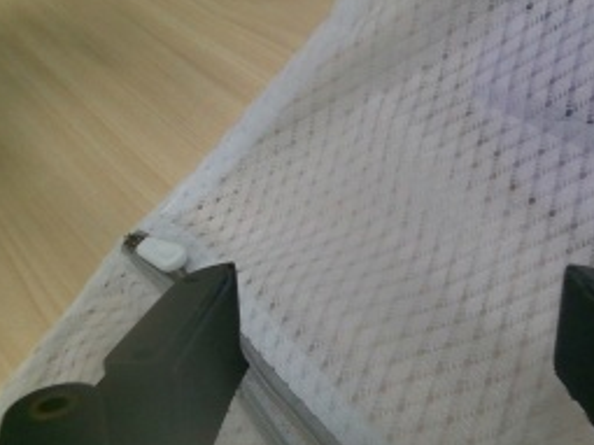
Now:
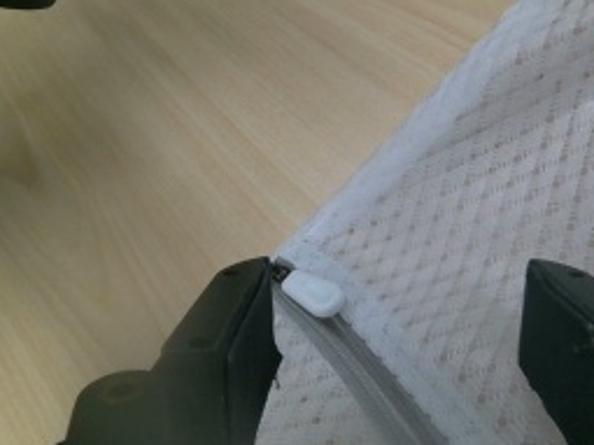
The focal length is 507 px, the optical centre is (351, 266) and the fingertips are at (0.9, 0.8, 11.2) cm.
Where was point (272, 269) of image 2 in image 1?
[130, 238]
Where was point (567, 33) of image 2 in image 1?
[368, 35]
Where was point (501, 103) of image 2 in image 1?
[312, 100]
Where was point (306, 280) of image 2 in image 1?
[157, 244]
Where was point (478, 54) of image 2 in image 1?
[301, 54]
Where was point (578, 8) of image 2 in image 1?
[376, 14]
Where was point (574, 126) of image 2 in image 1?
[365, 118]
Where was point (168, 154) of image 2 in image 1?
[45, 152]
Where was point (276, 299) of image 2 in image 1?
[133, 263]
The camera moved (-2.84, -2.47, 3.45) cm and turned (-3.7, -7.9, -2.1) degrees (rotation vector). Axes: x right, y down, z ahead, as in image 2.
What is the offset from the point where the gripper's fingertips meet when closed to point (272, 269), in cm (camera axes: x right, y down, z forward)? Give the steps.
Match in image 1: (130, 238)
Lens distortion: small
With the camera's turn undone = (130, 238) rotated by (3.7, 7.9, 2.1) degrees = (210, 201)
Shift in y = 201 - 269 = -68 px
Pixels from centre = 201 - 266 = -65 px
Depth = (focal length * move down - pixels from centre * move ahead) / shift = (507 * (-2.47) - (-65) * 3.45) / (-68) = (-1252.29 - (-224.25)) / (-68) = -1028.04 / (-68) = 15.1 cm
Right of the camera = (x - centre x) * depth / focal length = (272 - 351) * 15.1 / 507 = -2.4 cm
Down from the camera = (y - centre y) * depth / focal length = (269 - 266) * 15.1 / 507 = 0.1 cm
Offset = (right, down, depth) - fingertips = (-2.4, 0.1, 15.1) - (0.9, 0.8, 11.2) = (-3.3, -0.7, 3.9) cm
Between the fingers? no
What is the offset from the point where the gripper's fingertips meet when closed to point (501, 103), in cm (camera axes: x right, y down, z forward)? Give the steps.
Match in image 1: (312, 100)
Lens distortion: small
With the camera's turn undone = (312, 100) rotated by (3.7, 7.9, 2.1) degrees = (389, 63)
Shift in x = 389 - 501 = -112 px
Pixels from centre = 389 - 351 = 38 px
Depth = (focal length * move right - pixels from centre * move ahead) / shift = (507 * (-2.84) - 38 * 3.45) / (-112) = (-1439.88 - 131.1) / (-112) = -1570.98 / (-112) = 14.0 cm
Right of the camera = (x - centre x) * depth / focal length = (501 - 351) * 14.0 / 507 = 4.1 cm
Down from the camera = (y - centre y) * depth / focal length = (103 - 266) * 14.0 / 507 = -4.5 cm
Offset = (right, down, depth) - fingertips = (4.1, -4.5, 14.0) - (0.9, 0.8, 11.2) = (3.2, -5.3, 2.8) cm
Between the fingers? no
